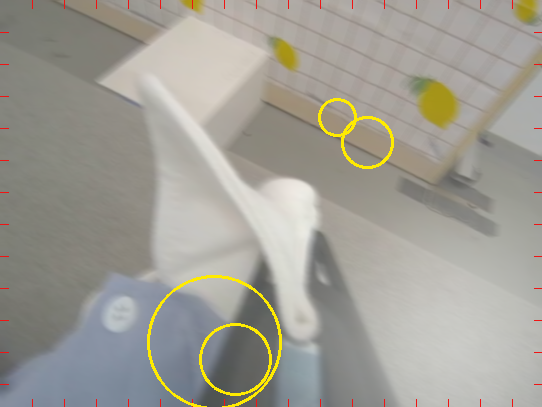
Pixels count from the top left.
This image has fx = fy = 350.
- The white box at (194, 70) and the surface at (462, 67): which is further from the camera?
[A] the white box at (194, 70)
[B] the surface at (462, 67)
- A
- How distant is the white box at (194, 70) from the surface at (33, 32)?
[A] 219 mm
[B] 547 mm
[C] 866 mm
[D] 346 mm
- B
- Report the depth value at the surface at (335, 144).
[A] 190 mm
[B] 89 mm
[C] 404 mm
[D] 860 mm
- D
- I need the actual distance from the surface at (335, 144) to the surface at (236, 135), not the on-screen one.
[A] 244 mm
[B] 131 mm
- A
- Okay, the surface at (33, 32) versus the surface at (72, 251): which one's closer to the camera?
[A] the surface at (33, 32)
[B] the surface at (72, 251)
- B
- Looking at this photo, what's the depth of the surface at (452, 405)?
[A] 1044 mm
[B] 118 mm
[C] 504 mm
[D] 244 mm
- D
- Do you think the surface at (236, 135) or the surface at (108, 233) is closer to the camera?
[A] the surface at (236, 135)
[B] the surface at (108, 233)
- B
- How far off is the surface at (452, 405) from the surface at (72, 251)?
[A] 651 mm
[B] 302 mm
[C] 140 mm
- B
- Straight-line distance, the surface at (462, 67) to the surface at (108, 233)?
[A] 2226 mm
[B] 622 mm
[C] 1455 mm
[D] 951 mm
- B
